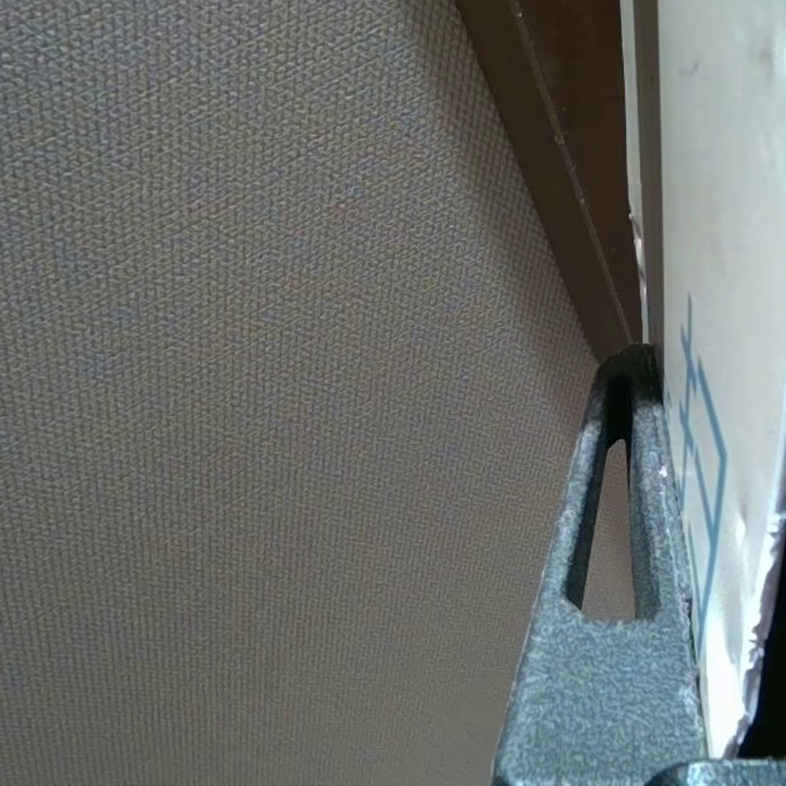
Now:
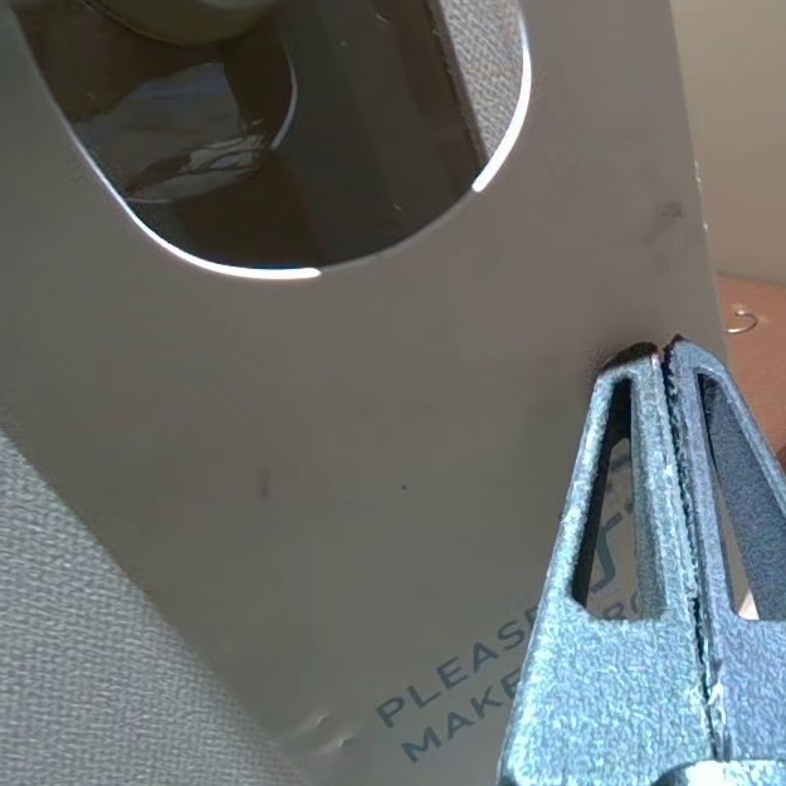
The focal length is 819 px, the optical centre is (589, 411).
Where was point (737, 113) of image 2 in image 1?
out of view
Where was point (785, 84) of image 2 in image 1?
out of view
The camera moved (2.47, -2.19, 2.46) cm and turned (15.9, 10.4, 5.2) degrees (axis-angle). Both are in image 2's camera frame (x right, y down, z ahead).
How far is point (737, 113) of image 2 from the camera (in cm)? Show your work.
Match in image 1: out of view, so can't triangulate
Depth ≈ 91.1 cm
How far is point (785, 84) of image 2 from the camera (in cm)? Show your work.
Match in image 1: out of view, so can't triangulate
Depth ≈ 84.4 cm
